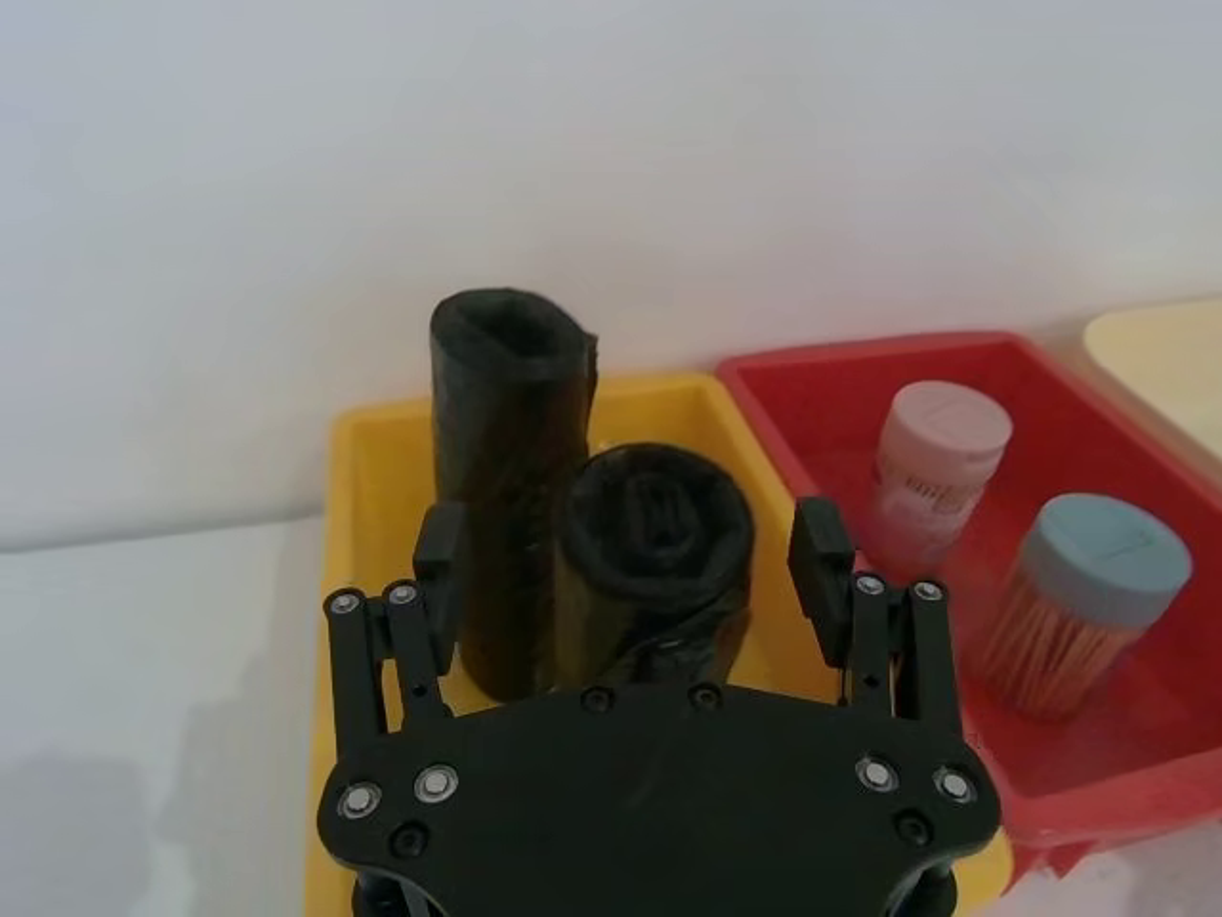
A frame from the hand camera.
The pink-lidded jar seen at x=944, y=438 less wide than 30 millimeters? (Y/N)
N

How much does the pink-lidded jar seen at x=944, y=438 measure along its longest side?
96 millimeters

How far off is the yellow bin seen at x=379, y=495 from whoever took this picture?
365 millimeters

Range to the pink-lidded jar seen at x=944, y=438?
334 millimeters

